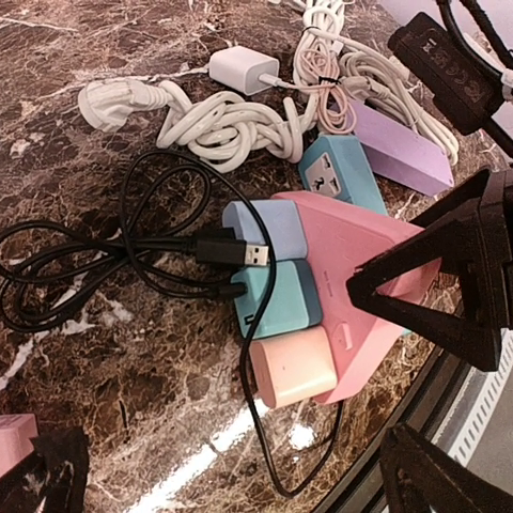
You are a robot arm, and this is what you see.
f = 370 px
1. Scanning the image left to right, which of the plug at (235,66) or the pink socket block at (347,234) would the arm reach last?
the pink socket block
2. After turning the picture upside down, would the plug at (235,66) end up nearer the top edge than the pink socket block at (347,234)?
no
3. If the gripper were lined up over the pink socket block at (347,234) but meant to reach the plug at (235,66), which way should it shift in the image, right or left?
left
4. Once the picture is rotated 180 degrees, which would have the smaller top-origin y pixel value, the plug at (235,66) or the pink socket block at (347,234)?
the pink socket block
